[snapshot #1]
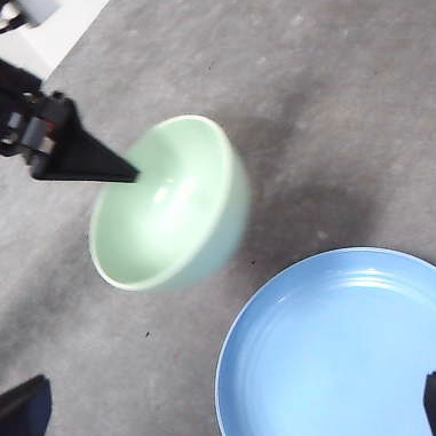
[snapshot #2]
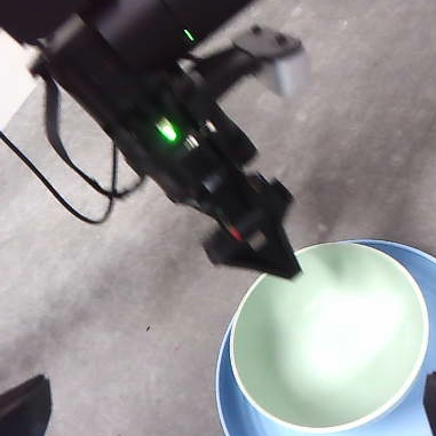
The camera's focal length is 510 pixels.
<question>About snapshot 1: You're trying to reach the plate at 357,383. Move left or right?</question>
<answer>Right</answer>
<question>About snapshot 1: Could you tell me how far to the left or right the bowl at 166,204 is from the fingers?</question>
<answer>2.4 inches to the left</answer>
